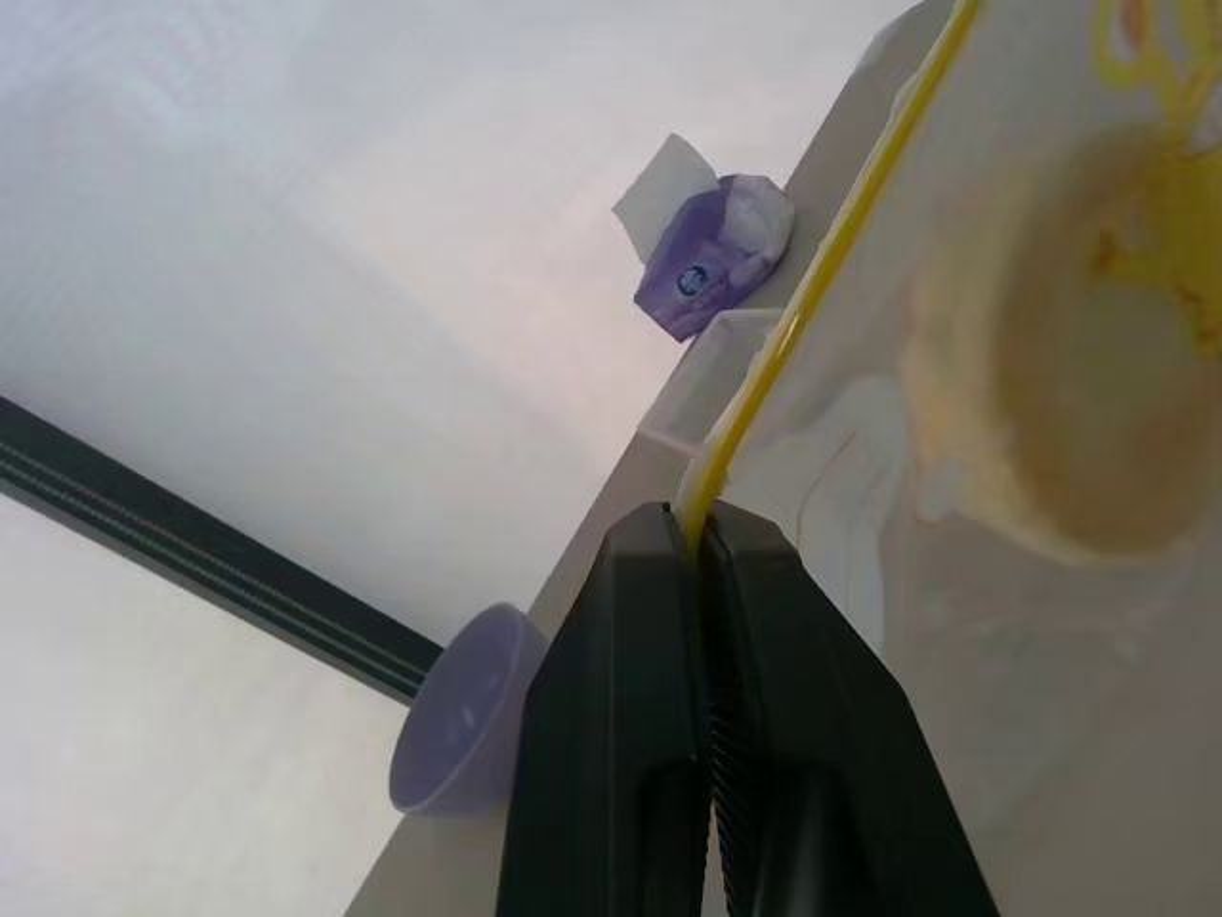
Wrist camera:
Does the width of the purple tissue pack seen at (722, 243) exceed 40 mm?
a. Yes
b. No
=> a.
Determine whether the yellow strip seen at (707, 472) or the purple tissue pack seen at (722, 243) is closer to the camera.
a. the purple tissue pack
b. the yellow strip
=> b.
What is the maximum extent of the purple tissue pack seen at (722, 243)?
a. 293 mm
b. 106 mm
c. 209 mm
d. 149 mm
=> d.
